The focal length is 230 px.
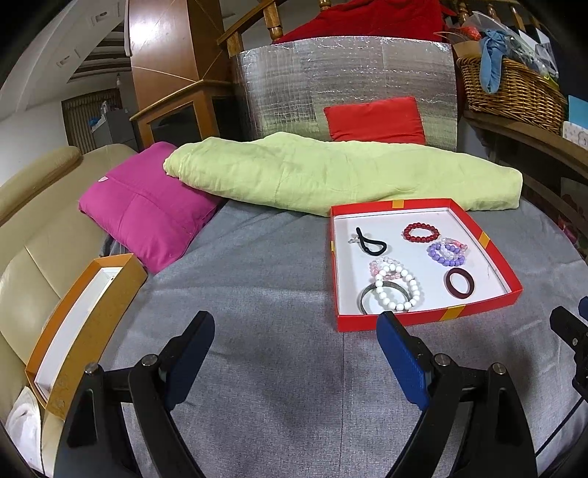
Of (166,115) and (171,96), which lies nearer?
(171,96)

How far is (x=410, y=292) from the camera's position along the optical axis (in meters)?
0.257

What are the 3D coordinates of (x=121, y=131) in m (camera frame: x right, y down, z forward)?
(-2.889, -2.029, 2.531)

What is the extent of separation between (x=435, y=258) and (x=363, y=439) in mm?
262

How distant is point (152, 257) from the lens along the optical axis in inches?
15.66

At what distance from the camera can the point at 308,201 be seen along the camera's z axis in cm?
43.7

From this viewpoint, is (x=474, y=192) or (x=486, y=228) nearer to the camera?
(x=486, y=228)

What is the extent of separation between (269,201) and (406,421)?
0.431 metres

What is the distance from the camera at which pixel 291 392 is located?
0.625 ft

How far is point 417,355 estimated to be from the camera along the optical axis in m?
0.072

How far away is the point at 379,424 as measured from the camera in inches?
5.79

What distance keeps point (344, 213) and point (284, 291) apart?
21.2cm

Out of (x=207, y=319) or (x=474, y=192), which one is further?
(x=474, y=192)

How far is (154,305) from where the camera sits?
326 millimetres

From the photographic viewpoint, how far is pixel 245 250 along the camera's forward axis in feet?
1.316

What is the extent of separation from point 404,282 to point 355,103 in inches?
34.09

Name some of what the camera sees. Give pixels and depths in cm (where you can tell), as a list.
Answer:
- white bead bracelet [398,291]
- orange box [74,331]
- black hair tie [370,245]
- pale green blanket [331,173]: 44.2 cm
- dark maroon bangle [459,282]
- pink cushion [147,213]: 41.4 cm

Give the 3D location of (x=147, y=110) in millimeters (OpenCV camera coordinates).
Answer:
(-659, -640, 704)
